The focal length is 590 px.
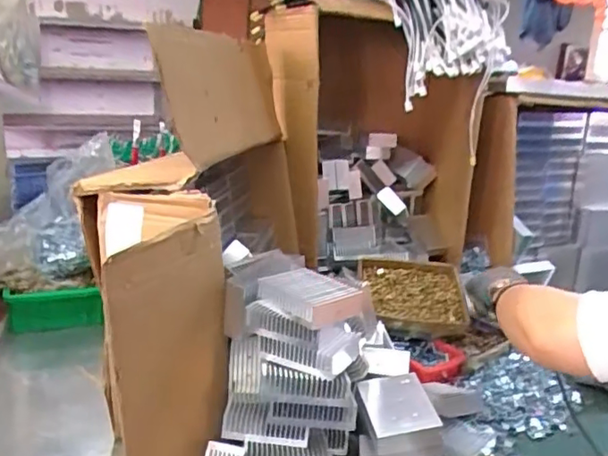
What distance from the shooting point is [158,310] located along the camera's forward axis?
56.2cm

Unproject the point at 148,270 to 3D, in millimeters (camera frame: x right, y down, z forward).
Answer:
(-142, 39, 536)

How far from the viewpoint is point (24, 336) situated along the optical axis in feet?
3.133

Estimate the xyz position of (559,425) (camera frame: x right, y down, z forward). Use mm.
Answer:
(365, 282, 839)

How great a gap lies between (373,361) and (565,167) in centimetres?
82.1

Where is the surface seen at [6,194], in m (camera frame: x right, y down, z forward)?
(-0.695, -0.078, 1.371)

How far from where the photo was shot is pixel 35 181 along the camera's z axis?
1.082m

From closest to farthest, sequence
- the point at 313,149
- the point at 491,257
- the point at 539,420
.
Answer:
the point at 539,420 → the point at 313,149 → the point at 491,257

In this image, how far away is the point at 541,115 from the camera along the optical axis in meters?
1.190

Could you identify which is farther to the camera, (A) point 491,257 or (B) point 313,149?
(A) point 491,257

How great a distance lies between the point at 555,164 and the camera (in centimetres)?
127.5

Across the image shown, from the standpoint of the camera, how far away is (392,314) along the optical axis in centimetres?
94.6

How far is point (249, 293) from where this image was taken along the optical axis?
0.616m

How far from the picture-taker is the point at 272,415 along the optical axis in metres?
0.580

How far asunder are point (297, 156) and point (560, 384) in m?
0.558

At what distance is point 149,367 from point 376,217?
74.4cm

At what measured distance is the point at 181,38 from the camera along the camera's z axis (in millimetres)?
712

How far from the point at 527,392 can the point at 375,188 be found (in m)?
0.505

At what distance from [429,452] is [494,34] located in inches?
28.33

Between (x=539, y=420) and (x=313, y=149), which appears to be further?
(x=313, y=149)

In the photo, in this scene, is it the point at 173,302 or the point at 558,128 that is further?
the point at 558,128

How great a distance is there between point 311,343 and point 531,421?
1.433 ft

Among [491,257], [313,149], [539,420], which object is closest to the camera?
[539,420]
